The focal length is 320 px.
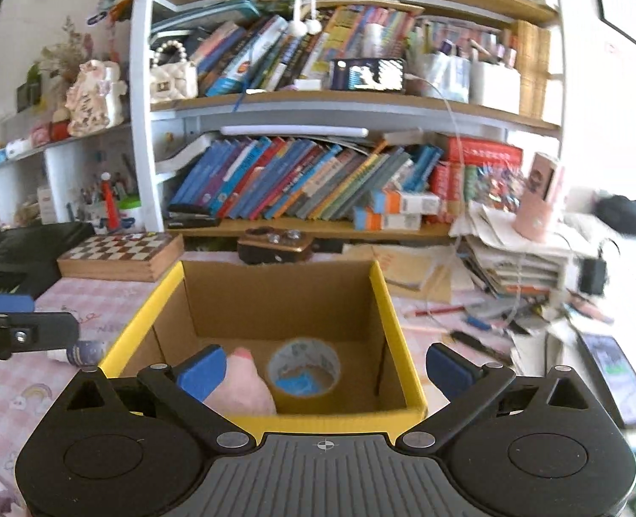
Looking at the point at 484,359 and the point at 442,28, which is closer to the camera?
the point at 484,359

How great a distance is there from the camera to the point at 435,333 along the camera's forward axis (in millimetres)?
419

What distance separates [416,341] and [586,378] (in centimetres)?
23.9

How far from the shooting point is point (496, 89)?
1.666 ft

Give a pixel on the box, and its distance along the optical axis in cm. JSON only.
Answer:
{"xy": [279, 299], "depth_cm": 38.2}

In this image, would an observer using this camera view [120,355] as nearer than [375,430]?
No

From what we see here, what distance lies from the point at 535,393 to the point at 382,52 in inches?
26.47

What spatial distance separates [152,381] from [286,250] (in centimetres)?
49.0

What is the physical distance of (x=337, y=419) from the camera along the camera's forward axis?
170mm

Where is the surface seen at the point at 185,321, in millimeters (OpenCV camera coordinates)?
(-167, 78, 369)

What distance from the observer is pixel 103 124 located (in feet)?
1.811

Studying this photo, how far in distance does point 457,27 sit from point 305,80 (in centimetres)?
37.9

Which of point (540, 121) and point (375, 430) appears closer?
point (375, 430)

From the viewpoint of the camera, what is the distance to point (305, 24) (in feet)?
1.576

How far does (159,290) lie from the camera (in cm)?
30.7

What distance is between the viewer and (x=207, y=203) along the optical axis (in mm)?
728

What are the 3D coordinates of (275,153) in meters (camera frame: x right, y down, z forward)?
(-0.097, -0.236, 0.681)

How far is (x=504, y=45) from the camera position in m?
0.484
